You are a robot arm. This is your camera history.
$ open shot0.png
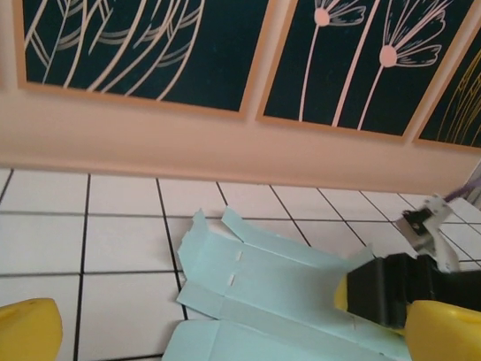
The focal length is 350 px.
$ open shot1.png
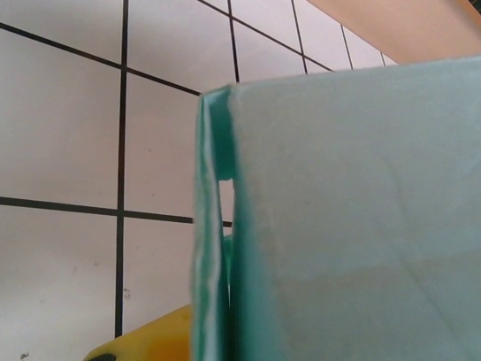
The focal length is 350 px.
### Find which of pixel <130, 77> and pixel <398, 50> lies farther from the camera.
pixel <398, 50>

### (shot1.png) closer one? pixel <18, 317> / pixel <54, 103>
pixel <18, 317>

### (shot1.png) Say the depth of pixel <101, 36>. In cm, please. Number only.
22.8

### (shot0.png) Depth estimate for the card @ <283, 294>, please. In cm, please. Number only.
40.4

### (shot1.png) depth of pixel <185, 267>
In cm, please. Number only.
20.9

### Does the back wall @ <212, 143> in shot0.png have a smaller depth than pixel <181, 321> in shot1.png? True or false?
False

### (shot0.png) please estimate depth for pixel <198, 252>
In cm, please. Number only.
42.8

